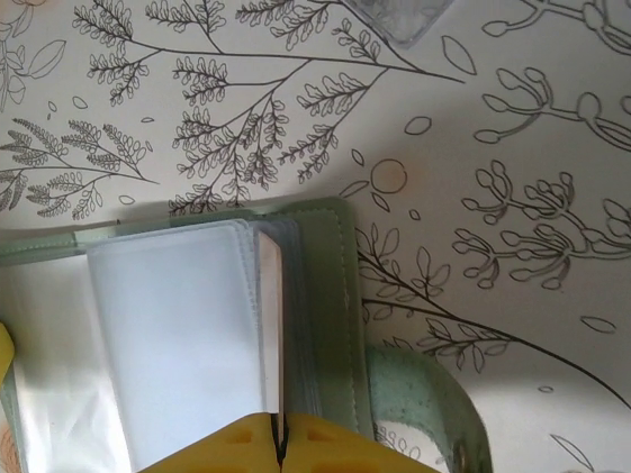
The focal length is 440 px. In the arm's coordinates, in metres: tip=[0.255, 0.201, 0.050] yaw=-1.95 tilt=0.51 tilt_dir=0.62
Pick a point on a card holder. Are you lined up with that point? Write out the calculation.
Card holder: at (333, 292)
Spot straight below the gripper: (332, 373)
Gap right in the image ≈ 0.000 m
Gap up in the image ≈ 0.024 m
Image right, in the arm's axes = (cos(yaw), sin(yaw)) = (cos(-1.95), sin(-1.95)) = (-0.370, -0.929)
Image up, in the arm's axes = (-sin(yaw), cos(yaw)) = (0.929, -0.370)
Move = gap right * image right + gap up * image up = 0.000 * (-0.370, -0.929) + 0.024 * (0.929, -0.370) = (0.022, -0.009) m
New position = tip + move = (0.255, 0.201) + (0.022, -0.009) = (0.277, 0.192) m
Distance to move = sqrt(0.022^2 + (-0.009)^2) = 0.024 m
Lined up (within 0.02 m)? 0.024 >= 0.02, so no
